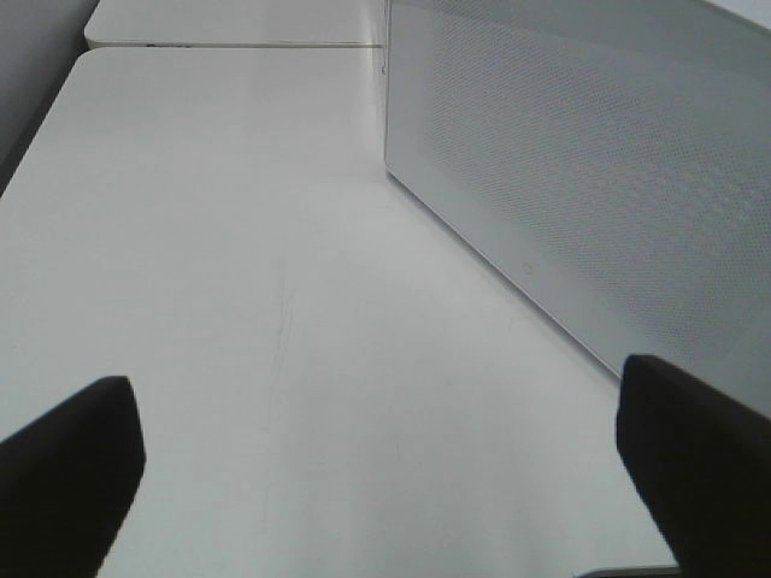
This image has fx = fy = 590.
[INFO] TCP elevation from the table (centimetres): 25.3
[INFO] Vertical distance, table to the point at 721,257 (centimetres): 14.0
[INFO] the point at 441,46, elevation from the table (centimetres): 15.3
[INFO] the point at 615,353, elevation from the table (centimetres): 2.3
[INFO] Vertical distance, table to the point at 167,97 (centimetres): 0.0
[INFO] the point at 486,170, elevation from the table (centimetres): 8.7
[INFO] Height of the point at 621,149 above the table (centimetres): 16.2
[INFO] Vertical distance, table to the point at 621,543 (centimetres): 0.0
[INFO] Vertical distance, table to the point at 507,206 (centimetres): 7.1
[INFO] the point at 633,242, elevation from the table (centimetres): 11.4
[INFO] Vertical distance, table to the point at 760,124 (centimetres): 20.9
